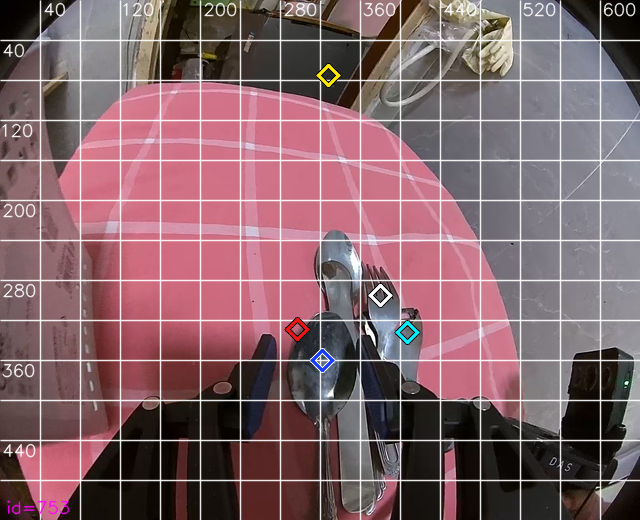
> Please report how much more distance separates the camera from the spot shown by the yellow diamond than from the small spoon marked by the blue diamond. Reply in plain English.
The camera's distance to the spot shown by the yellow diamond is greater than its distance to the small spoon marked by the blue diamond by 28.1 inches.
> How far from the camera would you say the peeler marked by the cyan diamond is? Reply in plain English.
In camera coordinates, the peeler marked by the cyan diamond has a depth of 6.4 inches.
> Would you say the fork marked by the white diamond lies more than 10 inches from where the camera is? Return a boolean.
false
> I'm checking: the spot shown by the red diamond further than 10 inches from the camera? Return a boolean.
false
